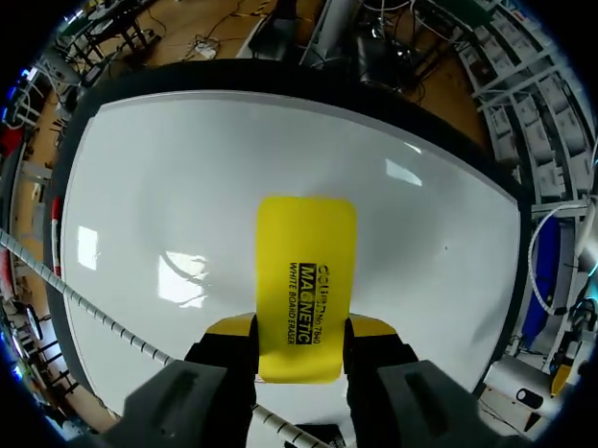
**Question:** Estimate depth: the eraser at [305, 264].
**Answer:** 93 millimeters.

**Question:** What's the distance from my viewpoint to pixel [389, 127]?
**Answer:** 210 millimeters.

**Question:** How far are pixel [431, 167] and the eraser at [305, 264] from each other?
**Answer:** 228 millimeters.

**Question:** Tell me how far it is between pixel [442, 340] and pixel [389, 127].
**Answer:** 309 millimeters.

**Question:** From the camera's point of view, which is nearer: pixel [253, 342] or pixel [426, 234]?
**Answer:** Pixel [253, 342].

